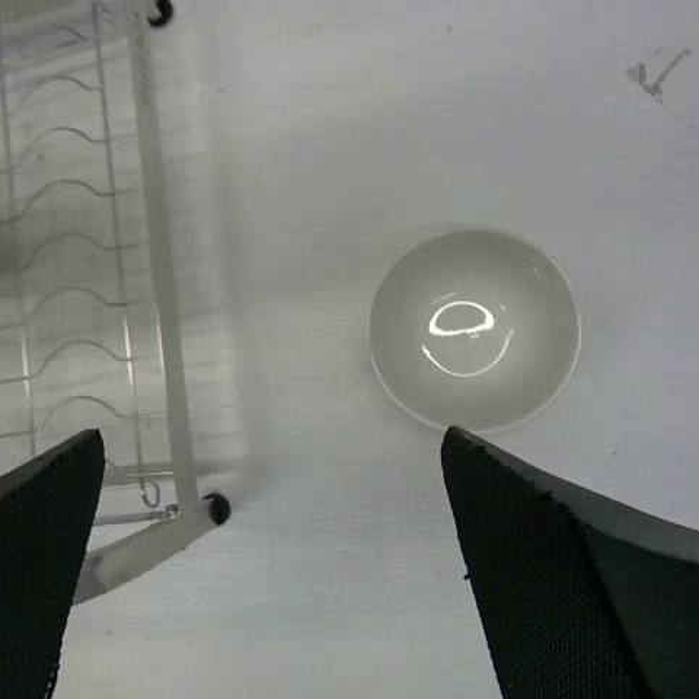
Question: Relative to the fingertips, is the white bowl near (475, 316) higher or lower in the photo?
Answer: In the photo, the white bowl near (475, 316) appears higher than the fingertips.

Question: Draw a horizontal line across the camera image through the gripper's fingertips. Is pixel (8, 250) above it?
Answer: Yes.

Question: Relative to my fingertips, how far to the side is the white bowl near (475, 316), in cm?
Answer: Just about 12.8 cm to the right.

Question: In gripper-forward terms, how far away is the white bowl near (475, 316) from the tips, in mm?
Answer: 175 mm forward.

